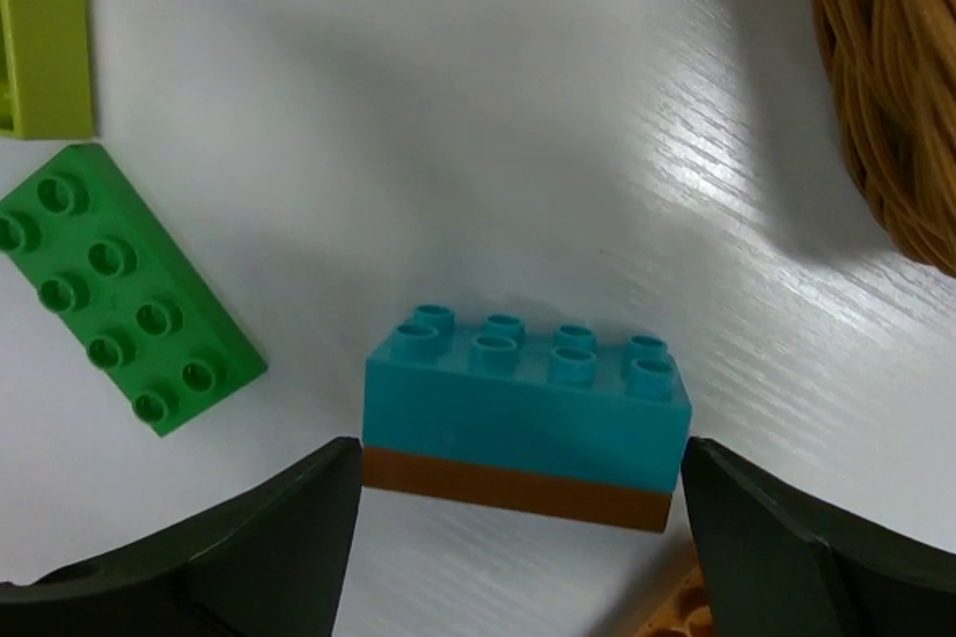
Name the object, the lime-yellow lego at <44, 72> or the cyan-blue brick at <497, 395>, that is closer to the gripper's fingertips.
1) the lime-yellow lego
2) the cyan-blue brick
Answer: 2
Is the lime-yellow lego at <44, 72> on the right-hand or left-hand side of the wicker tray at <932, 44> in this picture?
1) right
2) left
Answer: 2
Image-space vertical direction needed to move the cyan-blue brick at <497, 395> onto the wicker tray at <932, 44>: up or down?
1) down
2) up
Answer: 2
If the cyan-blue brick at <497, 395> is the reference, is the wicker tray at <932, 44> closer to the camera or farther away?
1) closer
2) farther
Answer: 1
